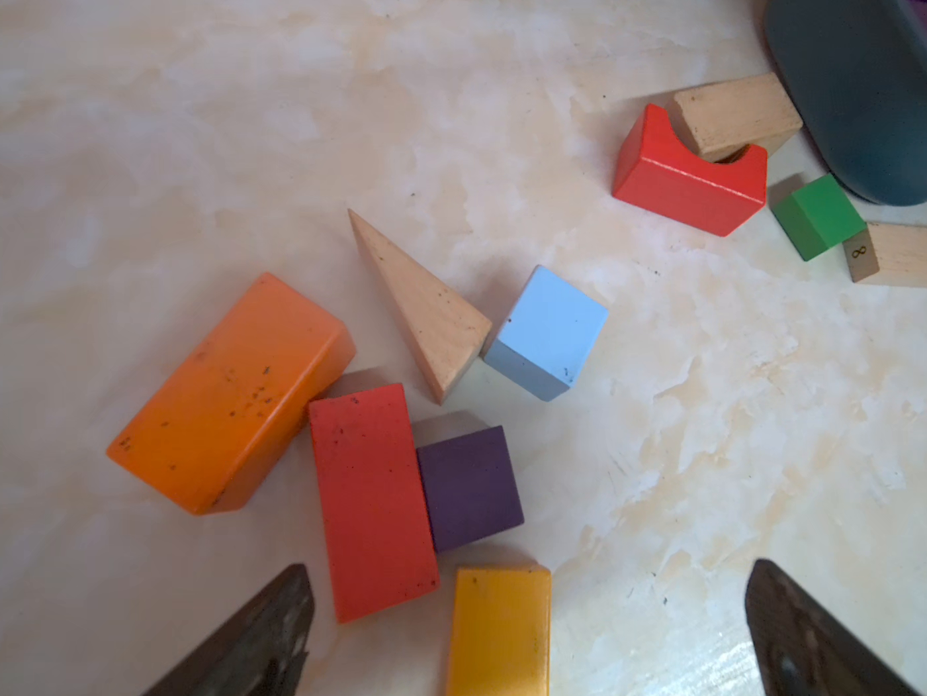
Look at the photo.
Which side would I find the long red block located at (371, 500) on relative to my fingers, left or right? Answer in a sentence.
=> Pretty sure it's left.
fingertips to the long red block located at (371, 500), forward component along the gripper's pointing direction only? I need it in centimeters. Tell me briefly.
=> 3.6 centimetres.
